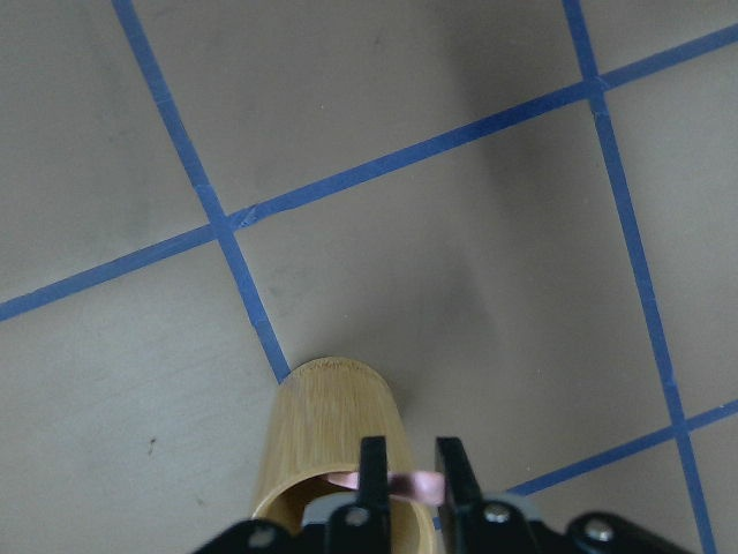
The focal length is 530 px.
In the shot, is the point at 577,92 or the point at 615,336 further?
the point at 615,336

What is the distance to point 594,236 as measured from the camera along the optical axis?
1.105ft

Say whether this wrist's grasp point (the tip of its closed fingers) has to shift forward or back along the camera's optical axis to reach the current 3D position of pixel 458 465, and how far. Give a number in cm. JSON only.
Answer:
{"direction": "back", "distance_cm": 2.1}

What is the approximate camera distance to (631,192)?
0.333m

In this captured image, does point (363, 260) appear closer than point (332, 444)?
No

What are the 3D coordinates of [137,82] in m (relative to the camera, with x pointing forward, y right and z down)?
(0.297, -0.133, -0.107)

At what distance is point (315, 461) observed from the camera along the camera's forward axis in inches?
8.53

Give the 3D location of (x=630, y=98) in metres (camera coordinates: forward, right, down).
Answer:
(0.322, 0.154, -0.106)

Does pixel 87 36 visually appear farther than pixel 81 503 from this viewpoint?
No

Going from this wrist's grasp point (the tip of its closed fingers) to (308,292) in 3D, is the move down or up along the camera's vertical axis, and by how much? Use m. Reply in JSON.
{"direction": "up", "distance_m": 0.048}

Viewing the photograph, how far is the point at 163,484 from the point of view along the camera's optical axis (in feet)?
1.134

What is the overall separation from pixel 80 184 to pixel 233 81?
0.348 feet

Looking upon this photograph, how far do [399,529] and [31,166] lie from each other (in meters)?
0.280

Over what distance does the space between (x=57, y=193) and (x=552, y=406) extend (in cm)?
33.5

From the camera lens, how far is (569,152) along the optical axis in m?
0.325

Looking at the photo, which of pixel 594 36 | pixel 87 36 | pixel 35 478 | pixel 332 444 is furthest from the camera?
pixel 35 478

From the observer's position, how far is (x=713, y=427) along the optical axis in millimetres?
372

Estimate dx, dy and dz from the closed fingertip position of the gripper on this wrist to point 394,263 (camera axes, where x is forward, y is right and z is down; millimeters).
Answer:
(170, 1, -66)

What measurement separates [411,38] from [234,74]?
0.336 ft

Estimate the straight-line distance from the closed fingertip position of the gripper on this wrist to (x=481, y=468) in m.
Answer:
0.224

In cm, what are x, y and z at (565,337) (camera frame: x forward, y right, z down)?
(34.9, 12.4, 4.2)

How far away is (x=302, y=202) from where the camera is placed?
0.318 m

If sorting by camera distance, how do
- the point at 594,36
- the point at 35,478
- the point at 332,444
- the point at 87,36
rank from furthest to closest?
the point at 35,478, the point at 594,36, the point at 87,36, the point at 332,444

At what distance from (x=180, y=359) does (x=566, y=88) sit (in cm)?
28.7

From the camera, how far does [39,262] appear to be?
1.023ft

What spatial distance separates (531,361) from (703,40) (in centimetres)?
22.2

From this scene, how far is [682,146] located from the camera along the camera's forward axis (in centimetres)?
33.0
